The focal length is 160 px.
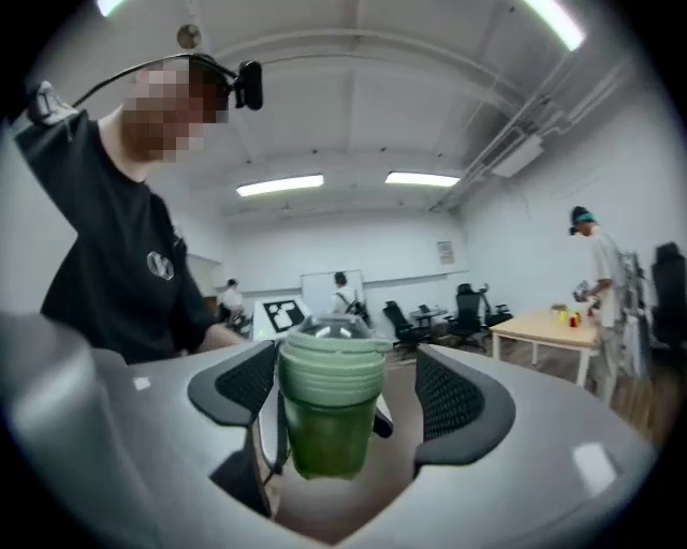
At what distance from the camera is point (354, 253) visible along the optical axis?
3506 millimetres

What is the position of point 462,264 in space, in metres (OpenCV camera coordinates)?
(3.018, -0.085, 3.518)

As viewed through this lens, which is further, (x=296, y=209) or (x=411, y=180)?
(x=296, y=209)

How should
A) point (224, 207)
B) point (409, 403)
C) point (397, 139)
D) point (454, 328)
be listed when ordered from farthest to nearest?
point (224, 207) > point (454, 328) > point (397, 139) > point (409, 403)

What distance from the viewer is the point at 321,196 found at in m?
3.319

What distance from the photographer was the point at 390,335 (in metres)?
3.268

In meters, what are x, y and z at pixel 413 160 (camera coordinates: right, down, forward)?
(1.293, -1.938, 2.458)

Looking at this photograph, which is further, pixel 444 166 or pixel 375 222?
pixel 375 222

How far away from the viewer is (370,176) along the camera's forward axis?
283.7cm

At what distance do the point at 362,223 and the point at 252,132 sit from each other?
2.721 m

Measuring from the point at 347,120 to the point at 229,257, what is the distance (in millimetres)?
3707

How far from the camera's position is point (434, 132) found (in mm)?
1869

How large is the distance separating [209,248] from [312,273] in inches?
90.38

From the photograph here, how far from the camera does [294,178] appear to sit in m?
2.009

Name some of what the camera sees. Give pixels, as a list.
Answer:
- lid (330,359)

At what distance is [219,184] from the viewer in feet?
8.002

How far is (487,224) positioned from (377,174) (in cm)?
267.3

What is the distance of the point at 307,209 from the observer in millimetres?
3376
